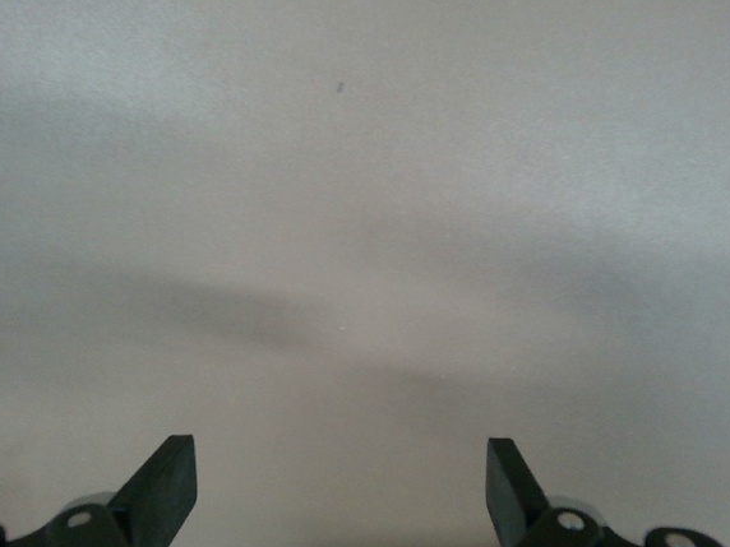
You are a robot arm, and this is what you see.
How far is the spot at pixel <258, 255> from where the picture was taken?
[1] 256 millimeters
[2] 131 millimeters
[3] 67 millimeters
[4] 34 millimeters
[1] 256 millimeters
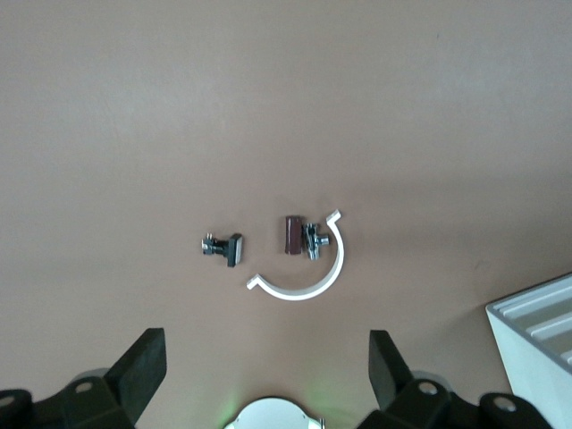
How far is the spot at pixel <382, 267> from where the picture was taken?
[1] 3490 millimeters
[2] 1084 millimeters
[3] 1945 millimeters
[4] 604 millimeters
[4] 604 millimeters
